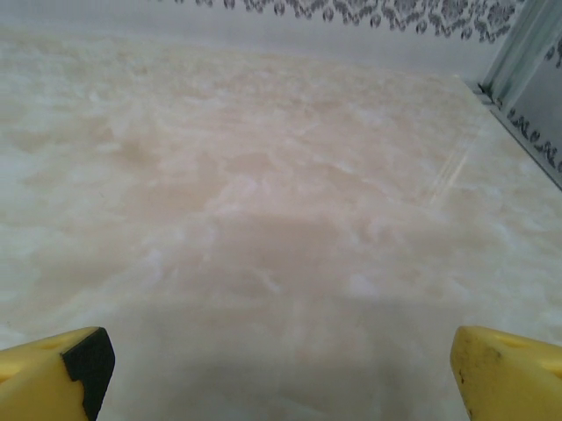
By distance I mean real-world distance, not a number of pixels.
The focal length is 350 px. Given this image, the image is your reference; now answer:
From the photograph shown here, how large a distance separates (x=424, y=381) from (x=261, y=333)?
7.8 centimetres

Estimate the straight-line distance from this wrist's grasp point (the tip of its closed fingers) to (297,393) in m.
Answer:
0.067

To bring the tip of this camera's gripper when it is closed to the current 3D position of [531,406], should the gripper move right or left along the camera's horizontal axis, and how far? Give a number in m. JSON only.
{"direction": "right", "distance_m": 0.048}

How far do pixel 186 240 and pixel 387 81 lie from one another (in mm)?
317

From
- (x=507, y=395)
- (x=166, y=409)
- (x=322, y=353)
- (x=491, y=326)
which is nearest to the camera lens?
(x=507, y=395)

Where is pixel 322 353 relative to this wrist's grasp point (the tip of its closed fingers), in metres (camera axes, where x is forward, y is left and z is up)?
(0.067, -0.019, -0.029)

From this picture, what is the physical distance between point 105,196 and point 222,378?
0.445 ft

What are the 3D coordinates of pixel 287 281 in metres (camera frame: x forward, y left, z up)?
(0.186, -0.003, -0.036)

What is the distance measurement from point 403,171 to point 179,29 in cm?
33.4

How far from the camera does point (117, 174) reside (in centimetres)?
23.0

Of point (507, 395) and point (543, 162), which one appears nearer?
point (507, 395)

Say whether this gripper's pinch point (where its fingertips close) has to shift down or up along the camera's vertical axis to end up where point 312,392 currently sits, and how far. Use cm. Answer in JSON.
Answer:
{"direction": "down", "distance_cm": 4.1}

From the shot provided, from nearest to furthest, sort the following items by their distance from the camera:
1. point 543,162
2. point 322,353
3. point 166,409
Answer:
point 166,409 < point 322,353 < point 543,162

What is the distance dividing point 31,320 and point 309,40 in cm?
41.9

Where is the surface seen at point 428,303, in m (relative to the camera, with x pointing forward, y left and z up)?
(0.186, -0.080, -0.048)

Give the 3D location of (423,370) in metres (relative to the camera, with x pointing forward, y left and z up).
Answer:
(0.159, -0.066, -0.073)

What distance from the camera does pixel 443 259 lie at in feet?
0.692

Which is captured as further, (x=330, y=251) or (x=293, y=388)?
(x=330, y=251)

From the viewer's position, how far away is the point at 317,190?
0.798 feet

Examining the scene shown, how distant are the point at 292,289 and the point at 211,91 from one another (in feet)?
0.743

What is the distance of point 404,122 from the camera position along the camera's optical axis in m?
0.331

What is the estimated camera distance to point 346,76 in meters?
0.393

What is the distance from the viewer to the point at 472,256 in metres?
0.215

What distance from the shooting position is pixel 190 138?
0.887 ft

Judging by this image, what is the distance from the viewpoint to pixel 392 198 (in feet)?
0.809

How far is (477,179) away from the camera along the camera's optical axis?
10.88 inches

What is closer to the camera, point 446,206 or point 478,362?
point 478,362
